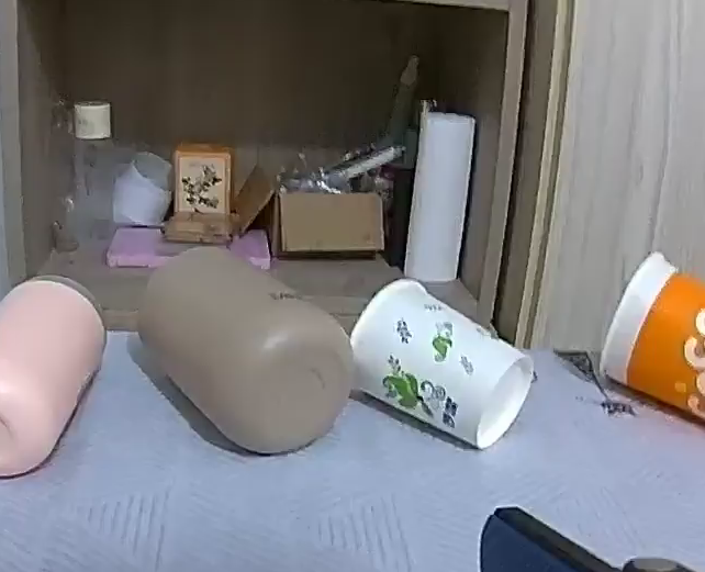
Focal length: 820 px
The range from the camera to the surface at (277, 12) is 1.002 m.
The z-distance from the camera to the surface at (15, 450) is 0.336 m.
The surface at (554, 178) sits 0.764 m from the camera.
